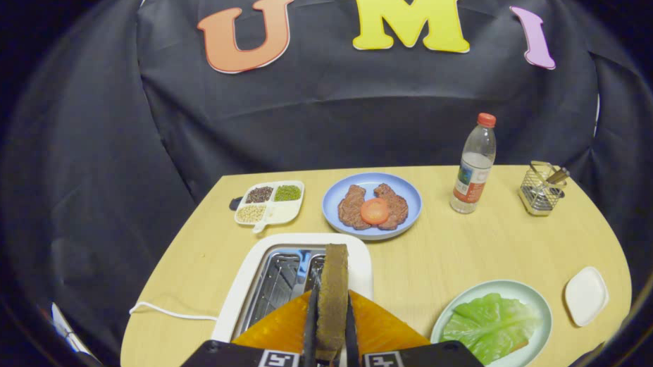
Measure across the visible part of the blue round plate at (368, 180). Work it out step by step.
True size ~ 20.9 cm
Edges: (322, 206), (421, 206)
Size in pixels = 421 - 322 = 99 px
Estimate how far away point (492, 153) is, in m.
0.338
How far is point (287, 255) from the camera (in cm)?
20.9
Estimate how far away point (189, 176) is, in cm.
75.3
